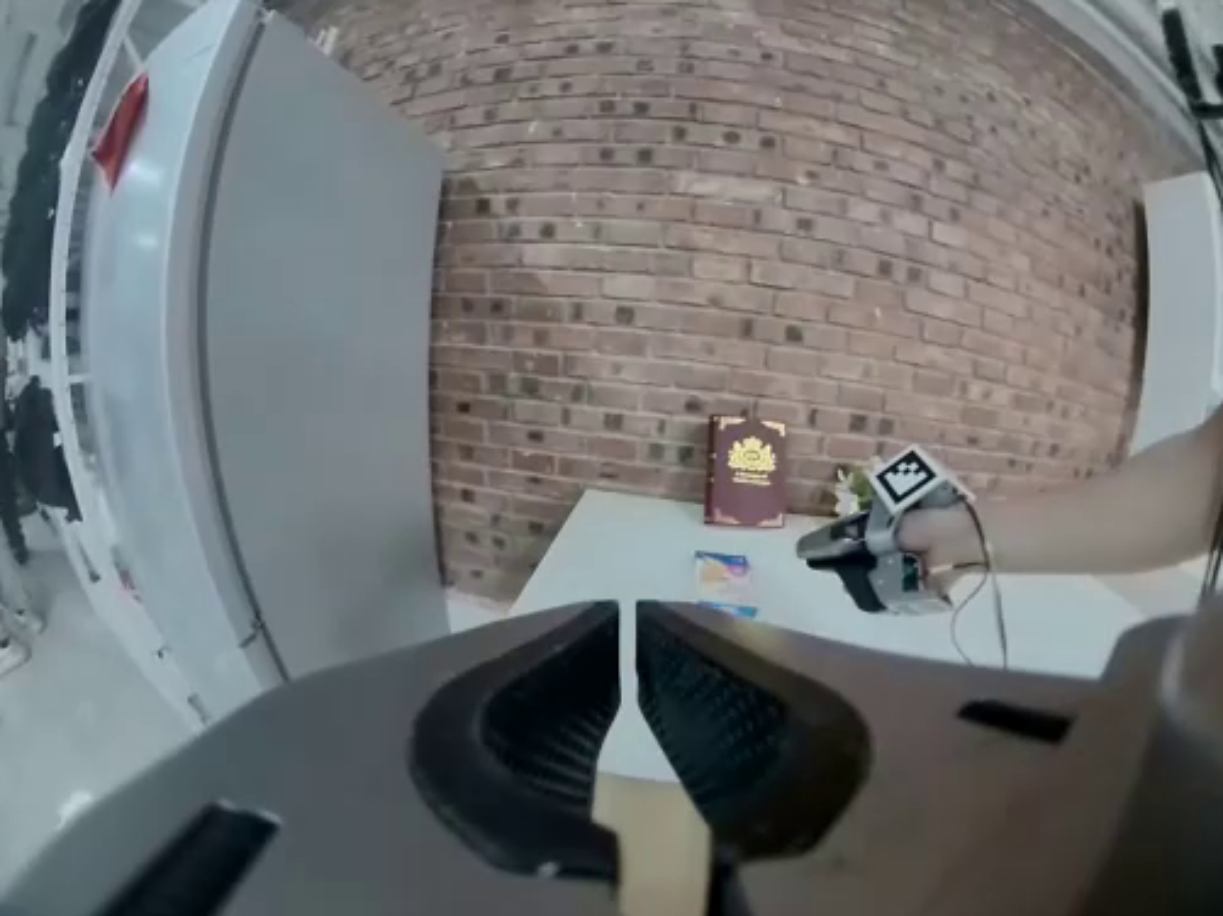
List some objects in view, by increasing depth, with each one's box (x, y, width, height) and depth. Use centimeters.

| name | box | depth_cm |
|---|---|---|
| colorful card | [694, 551, 64, 68] | 55.1 |
| dark red book | [704, 414, 83, 115] | 71.8 |

